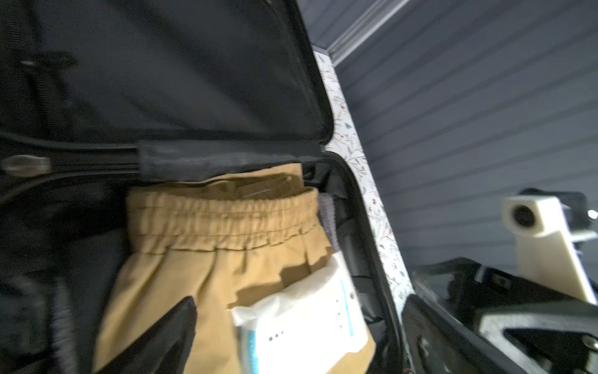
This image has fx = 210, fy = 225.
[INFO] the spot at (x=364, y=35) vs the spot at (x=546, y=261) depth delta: 0.433 meters
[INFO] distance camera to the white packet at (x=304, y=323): 0.197 meters
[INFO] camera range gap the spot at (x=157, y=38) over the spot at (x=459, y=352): 0.143 meters
